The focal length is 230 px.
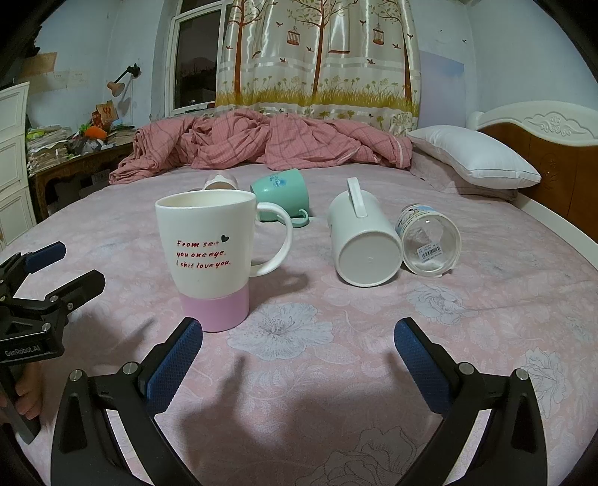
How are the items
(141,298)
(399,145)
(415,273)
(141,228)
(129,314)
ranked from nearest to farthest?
(129,314)
(141,298)
(415,273)
(141,228)
(399,145)

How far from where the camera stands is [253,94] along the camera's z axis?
106.7cm

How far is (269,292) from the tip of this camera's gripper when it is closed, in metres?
0.103

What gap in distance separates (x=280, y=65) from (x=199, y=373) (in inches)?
55.65

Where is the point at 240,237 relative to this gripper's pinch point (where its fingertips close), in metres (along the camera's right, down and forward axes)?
(-0.041, -0.046, 0.026)

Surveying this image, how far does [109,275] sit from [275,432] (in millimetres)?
285

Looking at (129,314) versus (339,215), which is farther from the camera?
(339,215)

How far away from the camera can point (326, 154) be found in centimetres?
95.2

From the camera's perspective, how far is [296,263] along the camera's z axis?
28.2 centimetres

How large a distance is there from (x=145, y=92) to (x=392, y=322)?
78.81 inches

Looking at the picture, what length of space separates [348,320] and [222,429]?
0.135 m

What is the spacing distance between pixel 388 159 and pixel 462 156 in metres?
0.479

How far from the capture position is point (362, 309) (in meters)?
0.209

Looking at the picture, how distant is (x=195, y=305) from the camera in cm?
16.4

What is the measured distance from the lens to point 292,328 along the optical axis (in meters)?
0.182

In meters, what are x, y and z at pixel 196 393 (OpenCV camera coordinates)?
(-0.068, 0.094, 0.120)

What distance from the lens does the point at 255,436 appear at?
3.83 inches

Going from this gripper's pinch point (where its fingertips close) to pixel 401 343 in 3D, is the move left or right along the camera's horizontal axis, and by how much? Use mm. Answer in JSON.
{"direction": "right", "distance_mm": 49}

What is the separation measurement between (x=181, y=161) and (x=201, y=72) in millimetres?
858

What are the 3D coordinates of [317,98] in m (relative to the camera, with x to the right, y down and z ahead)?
(0.100, -0.857, 1.070)

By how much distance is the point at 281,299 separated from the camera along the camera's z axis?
217 millimetres

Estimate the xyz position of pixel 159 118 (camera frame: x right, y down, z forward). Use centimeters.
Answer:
(-108.6, -104.0, 131.5)

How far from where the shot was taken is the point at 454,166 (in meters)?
0.666

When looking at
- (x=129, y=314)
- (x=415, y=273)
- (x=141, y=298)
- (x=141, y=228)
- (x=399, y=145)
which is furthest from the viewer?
(x=399, y=145)

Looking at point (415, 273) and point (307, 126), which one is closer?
point (415, 273)

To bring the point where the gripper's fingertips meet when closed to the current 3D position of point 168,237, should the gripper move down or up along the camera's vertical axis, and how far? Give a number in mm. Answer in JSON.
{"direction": "up", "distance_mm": 46}
